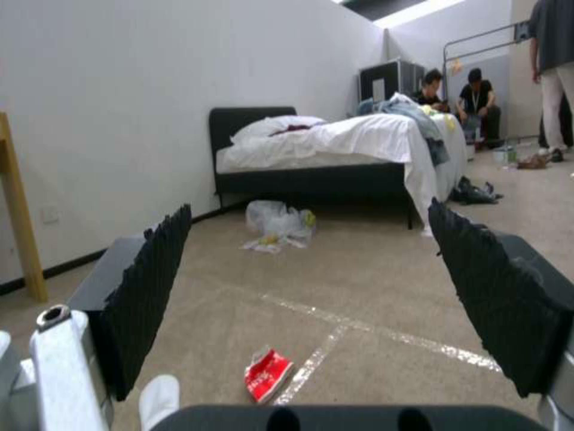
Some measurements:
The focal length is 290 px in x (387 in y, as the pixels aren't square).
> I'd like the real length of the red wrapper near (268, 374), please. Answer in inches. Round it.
approximately 6 in
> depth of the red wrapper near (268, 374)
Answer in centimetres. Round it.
approximately 84 cm
